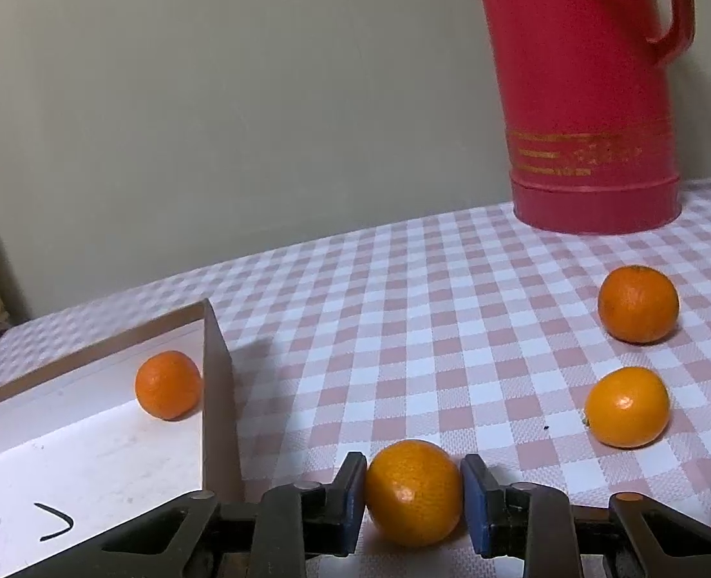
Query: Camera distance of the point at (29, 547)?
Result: 0.179 m
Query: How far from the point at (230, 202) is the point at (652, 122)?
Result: 0.425 m
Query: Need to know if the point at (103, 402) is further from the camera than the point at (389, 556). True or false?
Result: true
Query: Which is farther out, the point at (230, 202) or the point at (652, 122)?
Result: the point at (230, 202)
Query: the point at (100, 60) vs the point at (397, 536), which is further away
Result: the point at (100, 60)
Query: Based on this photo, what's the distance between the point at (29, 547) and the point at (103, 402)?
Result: 0.112 m
